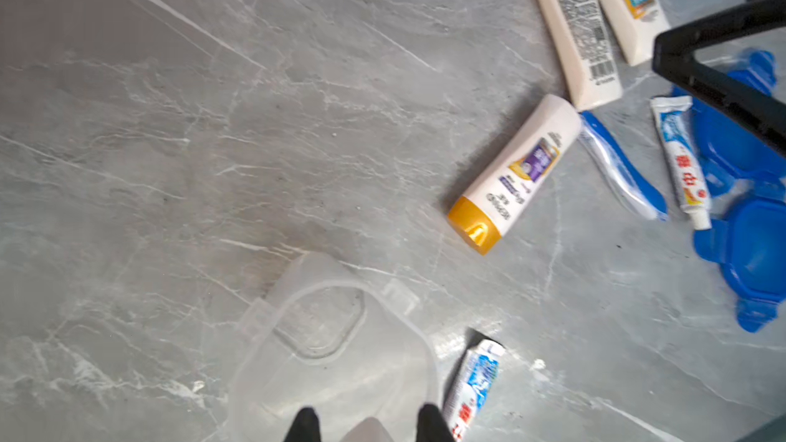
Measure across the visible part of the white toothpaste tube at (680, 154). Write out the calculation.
Real size ≈ 10.3 cm
Edge pixels: (670, 97), (694, 227)
Size in the image = √((694 − 670)² + (227 − 97)²) = 132 px
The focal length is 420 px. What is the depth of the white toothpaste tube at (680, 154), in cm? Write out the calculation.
Distance = focal length × real size ÷ size in the image = 420 × 10.3 ÷ 132 = 32.8 cm
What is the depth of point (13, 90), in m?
0.263
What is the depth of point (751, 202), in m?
0.356
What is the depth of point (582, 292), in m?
0.333
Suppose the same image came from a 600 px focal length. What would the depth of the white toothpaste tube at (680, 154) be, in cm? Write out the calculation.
Distance = focal length × real size ÷ size in the image = 600 × 10.3 ÷ 132 = 46.8 cm
